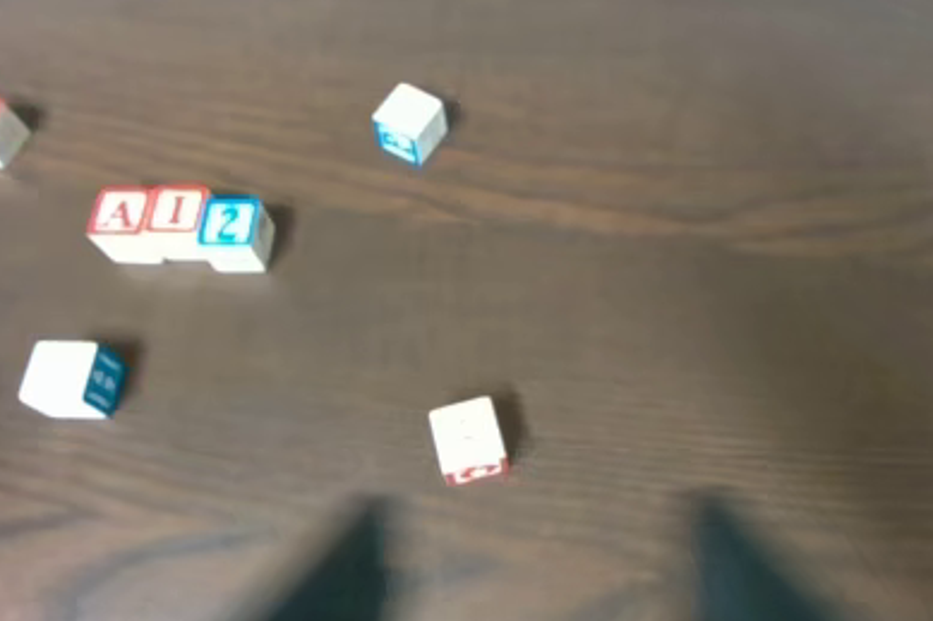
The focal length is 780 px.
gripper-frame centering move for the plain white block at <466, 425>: left 31 mm, down 148 mm
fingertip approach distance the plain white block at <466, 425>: 226 mm
